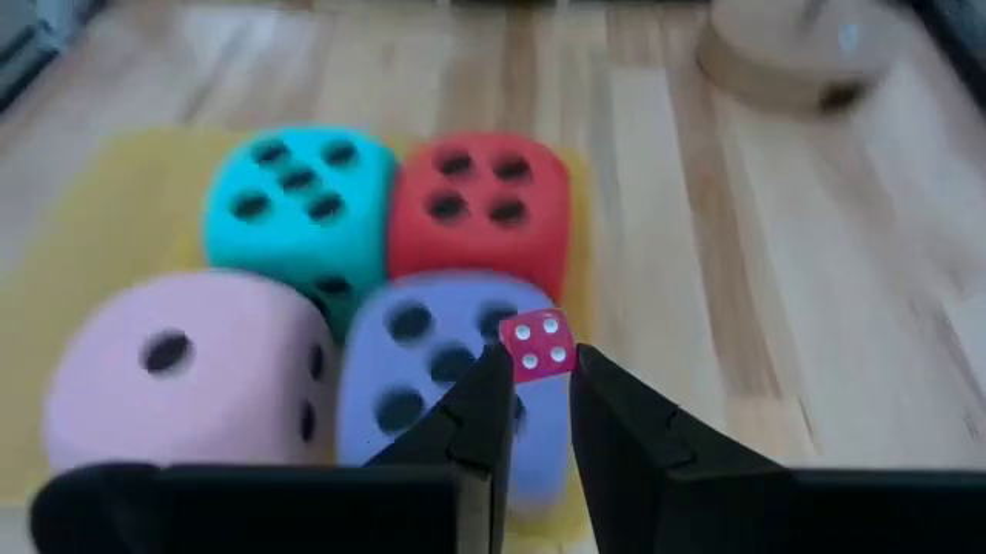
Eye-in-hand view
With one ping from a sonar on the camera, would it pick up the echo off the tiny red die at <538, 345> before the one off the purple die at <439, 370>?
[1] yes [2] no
1

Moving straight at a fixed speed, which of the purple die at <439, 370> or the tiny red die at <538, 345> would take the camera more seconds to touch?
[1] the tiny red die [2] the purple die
2

